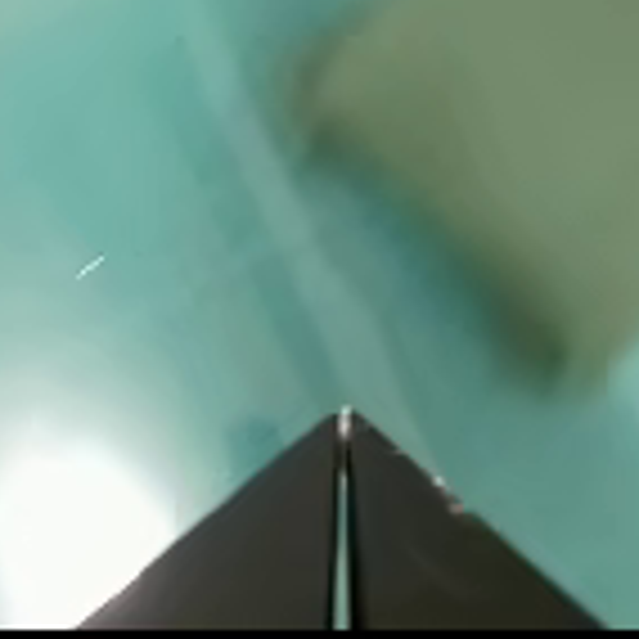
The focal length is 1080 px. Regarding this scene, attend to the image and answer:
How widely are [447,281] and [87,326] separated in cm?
15.4

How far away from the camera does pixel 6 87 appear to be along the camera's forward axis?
18.97 inches

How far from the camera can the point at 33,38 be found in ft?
1.591

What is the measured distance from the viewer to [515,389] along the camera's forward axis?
1.503ft

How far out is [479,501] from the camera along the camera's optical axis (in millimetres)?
451

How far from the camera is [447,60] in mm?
464

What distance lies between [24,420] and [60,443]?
1.9cm

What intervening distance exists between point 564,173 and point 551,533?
0.152 metres

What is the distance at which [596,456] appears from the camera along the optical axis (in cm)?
45.5

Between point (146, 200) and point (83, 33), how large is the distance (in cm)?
8.4

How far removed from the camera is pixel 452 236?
459mm

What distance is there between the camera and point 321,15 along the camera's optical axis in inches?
18.94

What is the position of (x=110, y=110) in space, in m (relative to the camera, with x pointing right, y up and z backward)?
(-0.092, 0.093, -0.477)

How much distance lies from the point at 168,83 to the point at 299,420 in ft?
0.525

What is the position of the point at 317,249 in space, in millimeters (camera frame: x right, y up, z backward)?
(-1, 30, -466)

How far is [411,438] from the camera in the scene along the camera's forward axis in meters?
0.454

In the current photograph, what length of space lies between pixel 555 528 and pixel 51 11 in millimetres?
317

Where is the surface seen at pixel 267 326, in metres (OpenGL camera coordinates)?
(-0.022, -0.003, -0.459)
